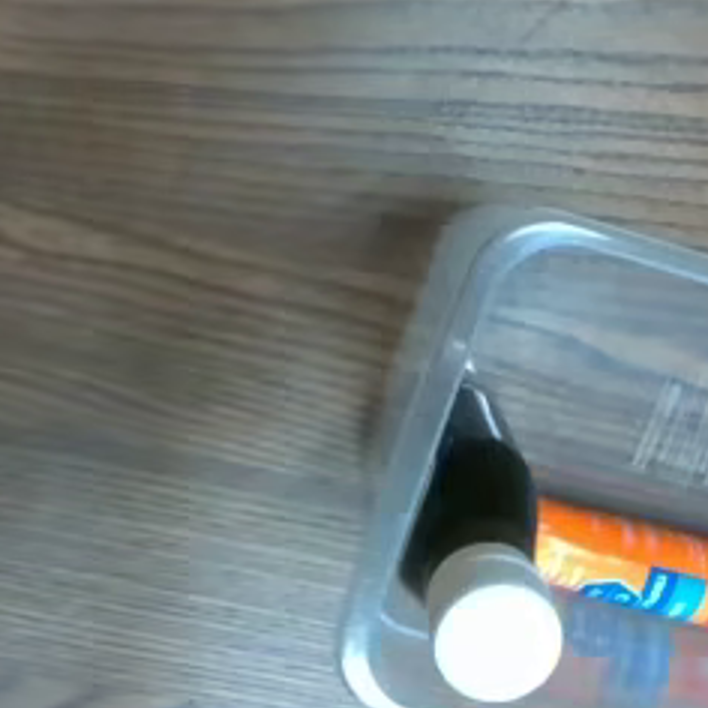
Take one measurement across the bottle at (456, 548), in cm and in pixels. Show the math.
Real span: about 3.3 cm
Endpoints: (402, 559), (532, 534)
Span in the image = sqrt((532 - 402)^2 + (559 - 534)^2) = 132 px
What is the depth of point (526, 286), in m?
0.326
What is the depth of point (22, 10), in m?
0.296
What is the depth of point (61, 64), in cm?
30.0
